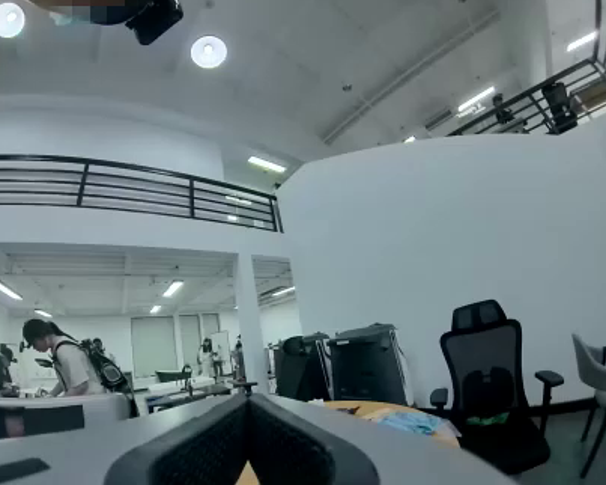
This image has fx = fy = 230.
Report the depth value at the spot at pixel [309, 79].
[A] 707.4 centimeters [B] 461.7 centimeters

B

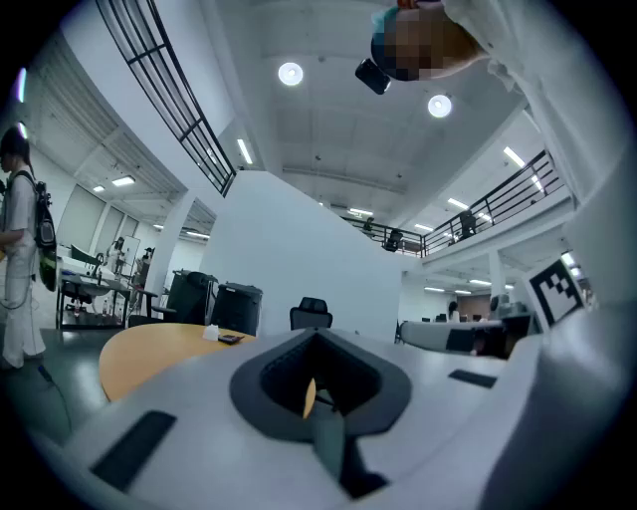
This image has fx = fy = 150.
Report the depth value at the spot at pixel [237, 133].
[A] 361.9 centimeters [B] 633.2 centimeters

A

